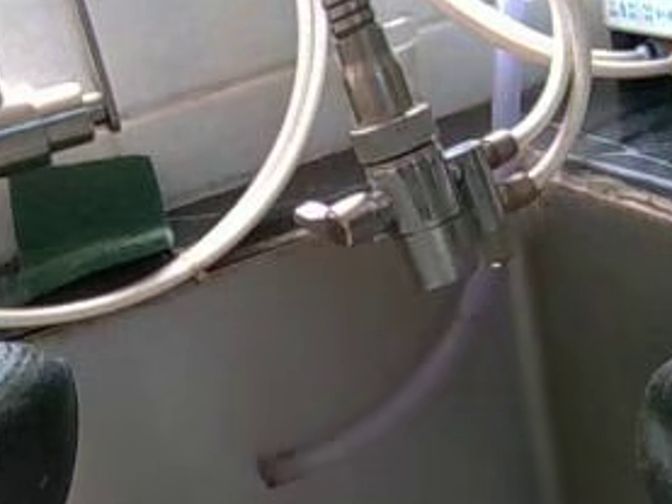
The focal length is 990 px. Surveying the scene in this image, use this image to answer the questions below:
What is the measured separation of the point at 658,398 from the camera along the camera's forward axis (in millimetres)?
101

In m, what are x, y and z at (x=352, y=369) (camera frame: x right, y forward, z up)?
(0.007, 0.430, -0.053)

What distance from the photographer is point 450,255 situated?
29.0 cm

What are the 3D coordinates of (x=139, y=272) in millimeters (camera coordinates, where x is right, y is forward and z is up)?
(-78, 379, -8)

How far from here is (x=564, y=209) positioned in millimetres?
389

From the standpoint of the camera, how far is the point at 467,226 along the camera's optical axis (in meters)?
0.29

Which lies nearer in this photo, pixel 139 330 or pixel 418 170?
pixel 418 170

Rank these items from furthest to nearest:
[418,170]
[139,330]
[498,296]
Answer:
[498,296] > [139,330] > [418,170]

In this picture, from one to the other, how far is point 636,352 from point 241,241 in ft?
0.53

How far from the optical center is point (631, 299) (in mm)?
366

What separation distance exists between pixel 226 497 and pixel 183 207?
0.13 m

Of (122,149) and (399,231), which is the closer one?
(399,231)

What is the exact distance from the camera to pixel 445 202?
0.937 feet

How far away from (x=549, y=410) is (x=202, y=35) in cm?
23.3

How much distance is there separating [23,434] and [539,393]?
39.6cm

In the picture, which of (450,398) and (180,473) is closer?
(180,473)

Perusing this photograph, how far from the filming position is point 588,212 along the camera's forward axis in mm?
374

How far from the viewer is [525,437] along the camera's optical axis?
0.47m

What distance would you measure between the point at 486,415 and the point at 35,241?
22.3 centimetres

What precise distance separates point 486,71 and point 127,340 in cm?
19.7

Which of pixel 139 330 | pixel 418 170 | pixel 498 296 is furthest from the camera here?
pixel 498 296

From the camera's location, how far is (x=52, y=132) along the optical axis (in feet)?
1.22

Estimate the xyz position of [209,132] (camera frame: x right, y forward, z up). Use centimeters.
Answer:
(-5.8, 43.7, 5.4)
